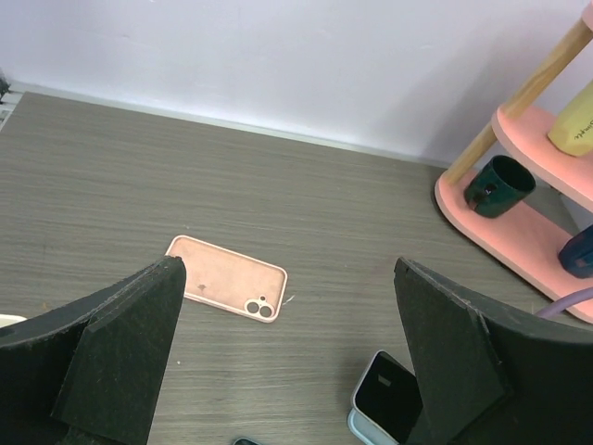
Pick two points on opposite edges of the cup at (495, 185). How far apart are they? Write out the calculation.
True size ≈ 8.5 cm
Endpoints: (480, 172), (516, 204)
Size in pixels = √((516 − 480)² + (204 − 172)²) = 48 px
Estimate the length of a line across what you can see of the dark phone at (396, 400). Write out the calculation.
True size ≈ 7.7 cm
Endpoints: (364, 375), (418, 417)
Size in pixels = √((418 − 364)² + (417 − 375)²) = 68 px
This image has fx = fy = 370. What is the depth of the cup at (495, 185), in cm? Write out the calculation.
Depth = focal length × true size / size in pixels = 370 × 8.5 / 48 = 65.5 cm
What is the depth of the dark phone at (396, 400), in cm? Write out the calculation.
Depth = focal length × true size / size in pixels = 370 × 7.7 / 68 = 41.9 cm
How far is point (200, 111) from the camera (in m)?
0.674
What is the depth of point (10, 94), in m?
0.581
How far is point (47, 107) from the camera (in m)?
0.574
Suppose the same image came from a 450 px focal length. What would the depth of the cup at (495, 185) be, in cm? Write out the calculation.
Depth = focal length × true size / size in pixels = 450 × 8.5 / 48 = 79.7 cm
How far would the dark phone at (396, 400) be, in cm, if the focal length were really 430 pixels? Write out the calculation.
Depth = focal length × true size / size in pixels = 430 × 7.7 / 68 = 48.7 cm
